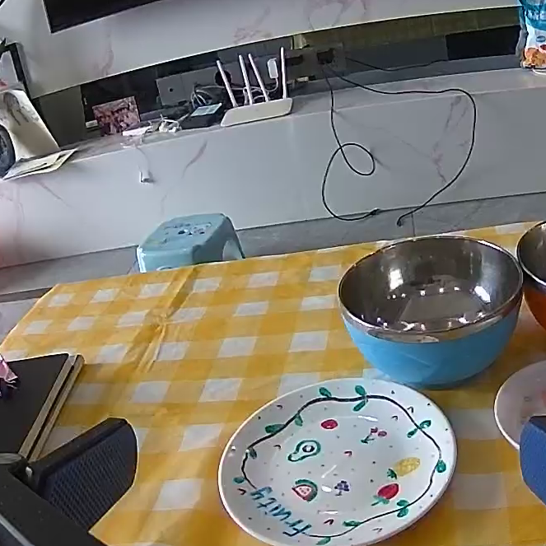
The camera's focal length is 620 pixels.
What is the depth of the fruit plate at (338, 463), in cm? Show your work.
Real size: about 15.1 cm
Opposite edges: (218, 489), (456, 441)
Size in the image = sqrt((456 - 218)^2 + (489 - 441)^2) = 243 px
Depth = focal length * real size / size in the image = 620 * 15.1 / 243 = 38.5 cm
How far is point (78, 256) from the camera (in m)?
1.85
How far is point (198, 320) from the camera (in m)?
0.57
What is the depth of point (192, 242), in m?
1.40
